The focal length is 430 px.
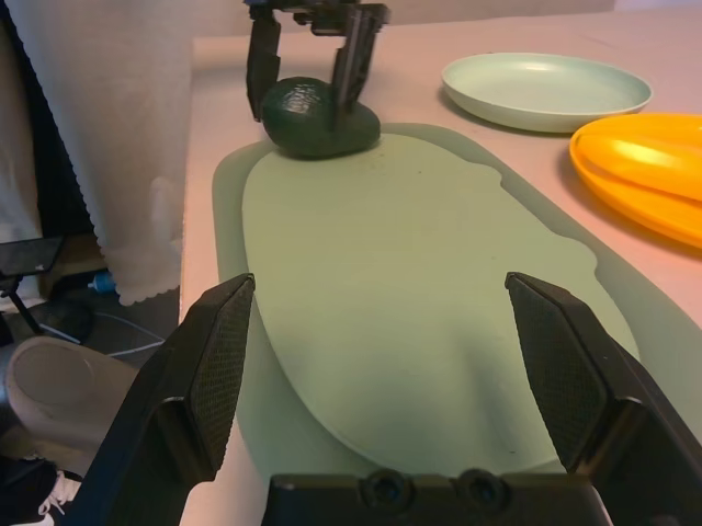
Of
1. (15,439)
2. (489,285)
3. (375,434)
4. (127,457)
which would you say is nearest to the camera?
(127,457)

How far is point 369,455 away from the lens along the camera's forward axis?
0.16m

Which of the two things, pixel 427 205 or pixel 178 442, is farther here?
pixel 427 205

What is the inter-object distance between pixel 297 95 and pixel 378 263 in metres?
0.15

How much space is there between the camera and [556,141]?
357 mm

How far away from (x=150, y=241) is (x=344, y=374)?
1.08 m

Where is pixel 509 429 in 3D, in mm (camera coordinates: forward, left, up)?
(163, -63, -63)

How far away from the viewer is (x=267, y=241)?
0.826ft

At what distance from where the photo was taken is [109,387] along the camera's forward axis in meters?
0.33

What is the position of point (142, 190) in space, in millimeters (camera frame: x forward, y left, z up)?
(1044, 494, 177)

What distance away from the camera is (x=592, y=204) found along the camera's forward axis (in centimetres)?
28.5

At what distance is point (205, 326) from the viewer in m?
0.10

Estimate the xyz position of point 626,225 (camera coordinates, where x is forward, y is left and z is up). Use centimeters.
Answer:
(26.7, -17.6, 2.4)

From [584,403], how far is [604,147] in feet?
0.93

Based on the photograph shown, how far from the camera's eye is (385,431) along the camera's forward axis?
163 mm

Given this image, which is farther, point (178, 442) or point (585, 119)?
point (585, 119)

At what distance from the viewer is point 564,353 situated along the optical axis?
95 mm

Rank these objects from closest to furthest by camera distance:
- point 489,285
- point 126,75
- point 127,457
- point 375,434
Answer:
point 127,457, point 375,434, point 489,285, point 126,75

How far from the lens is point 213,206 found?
0.28m

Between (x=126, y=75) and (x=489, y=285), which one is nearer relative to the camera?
(x=489, y=285)

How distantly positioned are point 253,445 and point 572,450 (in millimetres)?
111

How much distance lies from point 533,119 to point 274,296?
27.4 cm
